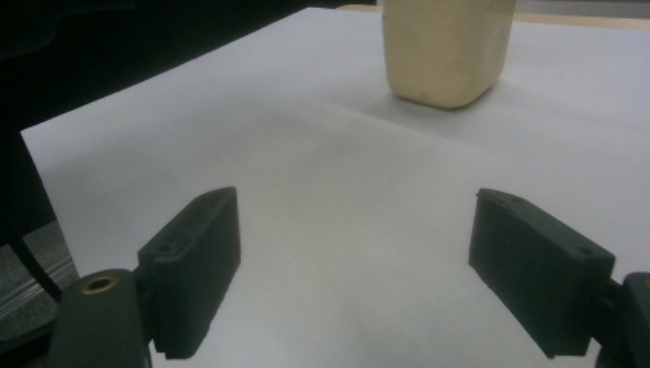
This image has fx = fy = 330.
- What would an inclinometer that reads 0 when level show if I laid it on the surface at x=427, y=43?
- 88°
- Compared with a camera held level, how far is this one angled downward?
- 40°
